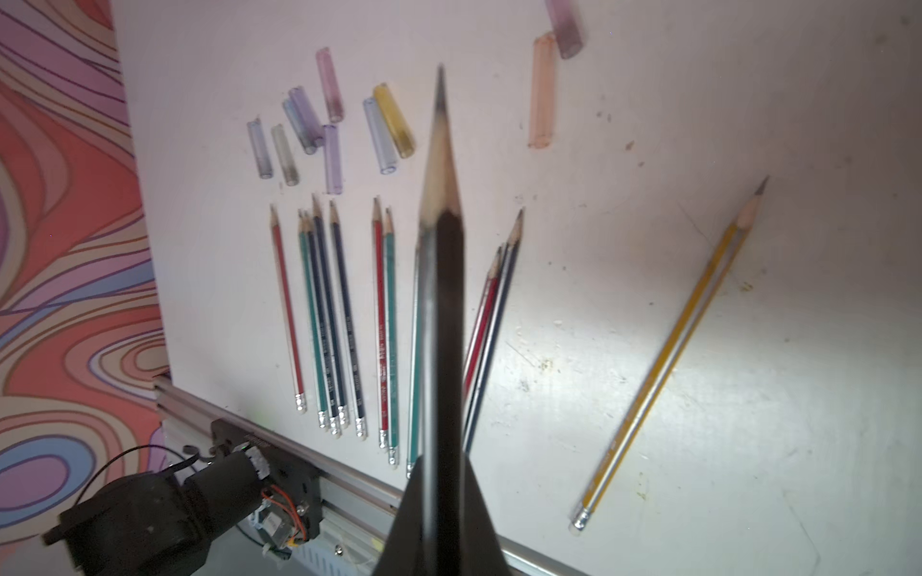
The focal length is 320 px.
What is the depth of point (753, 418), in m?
0.141
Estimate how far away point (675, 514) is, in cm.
16.1
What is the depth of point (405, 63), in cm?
21.1
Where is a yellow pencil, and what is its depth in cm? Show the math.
Location: (668, 358)
Edges: (575, 529), (766, 178)
Size in pixels = √((766 - 575)² + (529 - 178)²) = 400 px
Real size ≈ 18.8 cm
Distance from the camera = focal length · real size / size in pixels = 320 · 18.8 / 400 = 15.0 cm
